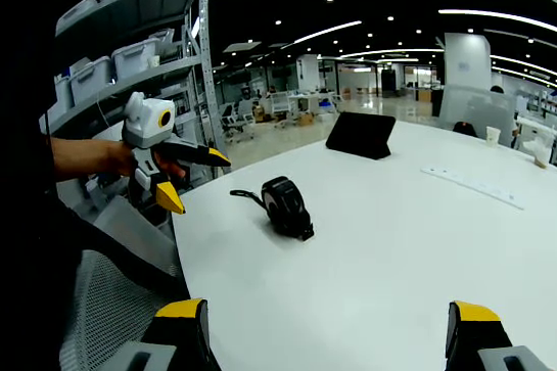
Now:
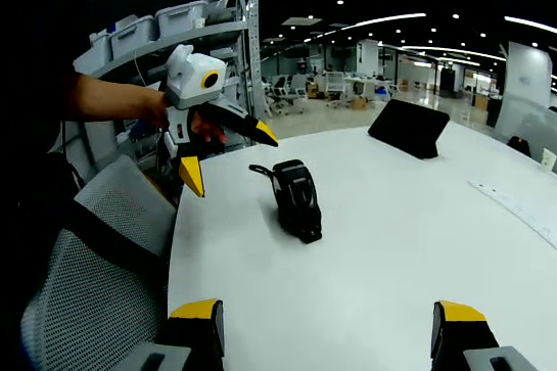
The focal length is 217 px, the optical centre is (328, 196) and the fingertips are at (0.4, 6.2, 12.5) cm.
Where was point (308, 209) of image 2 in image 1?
[298, 214]
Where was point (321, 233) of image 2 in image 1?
[313, 231]
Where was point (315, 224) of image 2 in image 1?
[307, 225]
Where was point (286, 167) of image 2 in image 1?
[275, 183]
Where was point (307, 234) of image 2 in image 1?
[302, 233]
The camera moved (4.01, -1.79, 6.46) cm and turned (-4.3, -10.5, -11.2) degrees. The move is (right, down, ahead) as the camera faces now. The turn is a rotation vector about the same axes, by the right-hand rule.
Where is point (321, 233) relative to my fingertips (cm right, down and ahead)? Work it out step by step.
In image 1: (313, 231)
Lens distortion: small
Without the rotation = (313, 231) rotated by (4.3, 10.5, 11.2) degrees = (348, 215)
Disparity in x = 348 - 321 = 27 px
Pixels from centre = 348 - 328 = 20 px
Depth = (focal length * move right - pixels from centre * move ahead) / disparity = (217 * 4.01 - 20 * 6.46) / 27 = (870.17 - 129.2) / 27 = 740.97 / 27 = 27.4 cm
Right of the camera = (x - centre x) * depth / focal length = (321 - 328) * 27.4 / 217 = -0.9 cm
Down from the camera = (y - centre y) * depth / focal length = (233 - 196) * 27.4 / 217 = 4.7 cm
Offset = (right, down, depth) - fingertips = (-0.9, 4.7, 27.4) - (0.4, 6.2, 12.5) = (-1.3, -1.5, 14.9) cm
Between the fingers? no
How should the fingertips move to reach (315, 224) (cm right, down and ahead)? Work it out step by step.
In image 1: (307, 225)
Lens distortion: small
Without the rotation = (307, 225) rotated by (4.3, 10.5, 11.2) degrees = (343, 208)
Disparity in x = 343 - 315 = 28 px
Pixels from centre = 343 - 328 = 15 px
Depth = (focal length * move right - pixels from centre * move ahead) / disparity = (217 * 4.01 - 15 * 6.46) / 28 = (870.17 - 96.9) / 28 = 773.27 / 28 = 27.6 cm
Right of the camera = (x - centre x) * depth / focal length = (315 - 328) * 27.6 / 217 = -1.7 cm
Down from the camera = (y - centre y) * depth / focal length = (224 - 196) * 27.6 / 217 = 3.6 cm
Offset = (right, down, depth) - fingertips = (-1.7, 3.6, 27.6) - (0.4, 6.2, 12.5) = (-2.1, -2.6, 15.1) cm
Between the fingers? no
